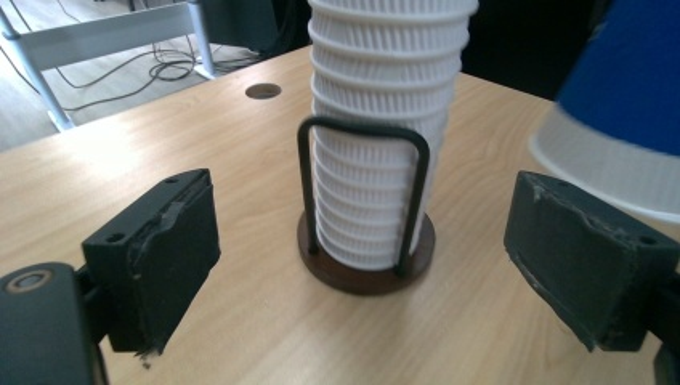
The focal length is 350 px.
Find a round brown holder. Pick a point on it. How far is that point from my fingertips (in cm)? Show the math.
Where the fingertips would meet: at (371, 198), depth ≈ 11.2 cm
Round brown holder: at (358, 281), depth ≈ 24.0 cm
Forward = object depth - fingertip depth = 24.0 - 11.2 = 12.8 cm
Right of the fingertips ≈ 0.3 cm
Down from the fingertips ≈ 5.9 cm
Distance = √(forward² + right² + down²) = √(12.8² + 0.3² + 5.9²) = 14.1 cm
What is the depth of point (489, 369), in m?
0.21
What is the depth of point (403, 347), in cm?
21.7
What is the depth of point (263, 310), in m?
0.23
